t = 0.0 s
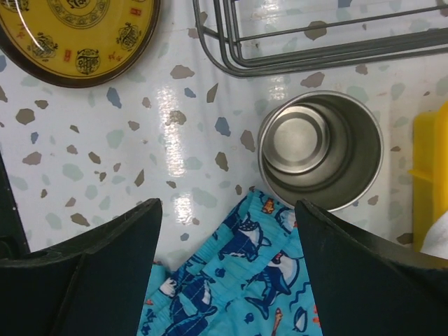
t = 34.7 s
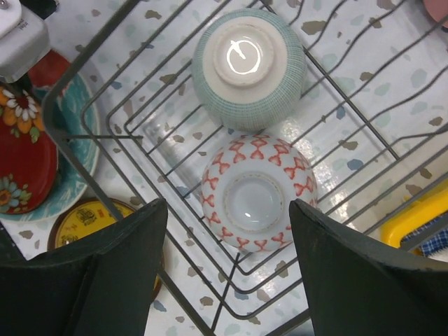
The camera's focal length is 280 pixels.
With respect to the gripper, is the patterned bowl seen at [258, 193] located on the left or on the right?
Right.

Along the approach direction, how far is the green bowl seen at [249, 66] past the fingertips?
0.121 m.

